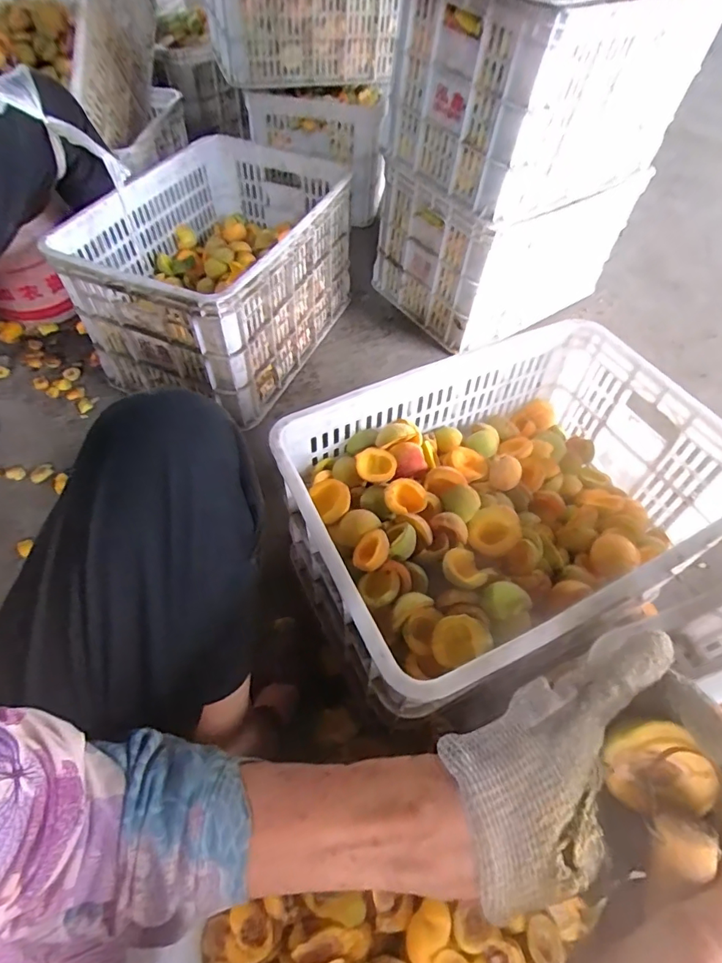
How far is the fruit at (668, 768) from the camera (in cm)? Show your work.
Edge pixels: (603, 771), (717, 771)
Actual size ≈ 5.1 cm
Size in pixels = 717 - 603 = 114 px
Focal length ≈ 490 px
Depth = focal length * actual size / size in pixels = 490 * 5.1 / 114 = 21.9 cm
